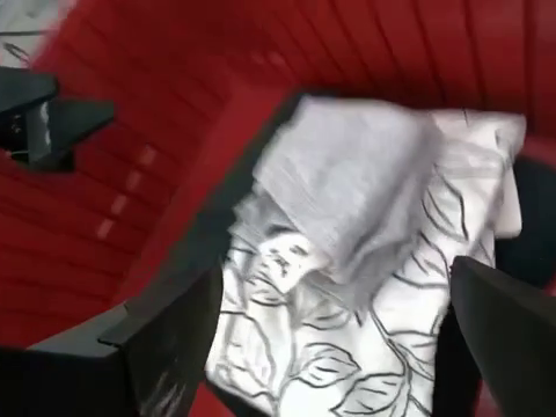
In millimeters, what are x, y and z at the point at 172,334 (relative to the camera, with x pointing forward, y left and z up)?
(73, 20, -24)

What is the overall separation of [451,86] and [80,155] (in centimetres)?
35.1

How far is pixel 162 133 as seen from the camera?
444 millimetres

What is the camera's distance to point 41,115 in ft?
0.96

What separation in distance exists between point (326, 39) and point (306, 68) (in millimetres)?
57

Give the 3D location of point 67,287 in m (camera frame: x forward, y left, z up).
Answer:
(0.425, 0.233, -0.088)

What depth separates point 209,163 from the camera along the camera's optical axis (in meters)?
0.47

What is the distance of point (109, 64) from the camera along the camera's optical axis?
381 millimetres

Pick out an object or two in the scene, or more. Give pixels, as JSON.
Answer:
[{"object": "white leaf-print cloth", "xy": [357, 341]}, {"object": "small grey cloth", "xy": [345, 187]}]

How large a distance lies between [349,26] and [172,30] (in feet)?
0.72

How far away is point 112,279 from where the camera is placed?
459mm

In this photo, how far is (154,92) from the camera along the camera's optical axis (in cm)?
42.2

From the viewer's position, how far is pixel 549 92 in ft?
0.72

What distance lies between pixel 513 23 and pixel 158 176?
0.38 meters

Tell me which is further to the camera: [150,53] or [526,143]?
[150,53]

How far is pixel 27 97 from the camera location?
230mm

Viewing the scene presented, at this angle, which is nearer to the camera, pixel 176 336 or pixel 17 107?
pixel 176 336

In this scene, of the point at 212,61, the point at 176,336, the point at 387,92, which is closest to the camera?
the point at 176,336
